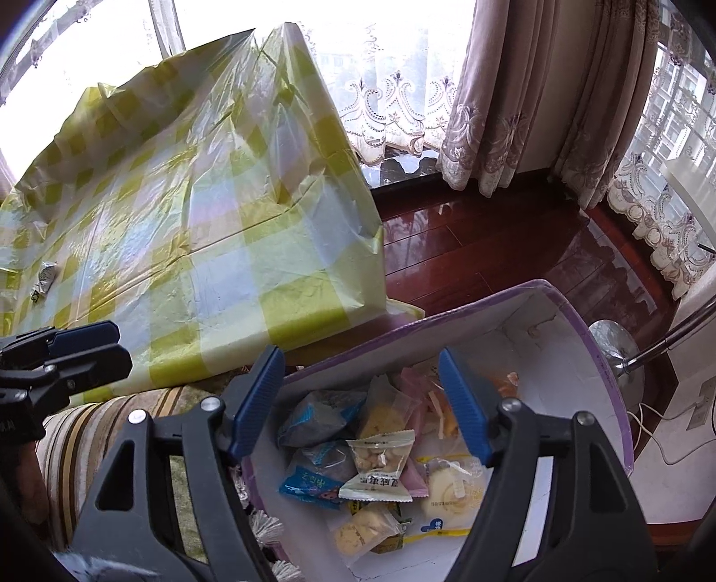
Q1. Identify the one closer to the camera: point 414,190 or the beige biscuit packet at 378,461.
Options: the beige biscuit packet at 378,461 | point 414,190
A1. the beige biscuit packet at 378,461

Q2. How far back from the lens is the blue packet at 313,479?
Options: 661 mm | 442 mm | 295 mm | 197 mm
A2. 197 mm

Q3. Give an estimate of the distance between the beige biscuit packet at 378,461 and the blue packet at 313,479.
Options: 32 mm | 62 mm
A3. 62 mm

Q4. If I'm looking through this camera, how far away is point 165,140?
Options: 163 mm | 387 mm | 252 mm | 106 mm
A4. 387 mm

Q5. Which one is closer up, point 259,259 or point 240,181?
Options: point 240,181 | point 259,259
A5. point 259,259

Q6. Estimate, in the real 3D scene, the distance from point 414,190 to point 220,475.
Options: 1257 mm | 720 mm
A6. 1257 mm

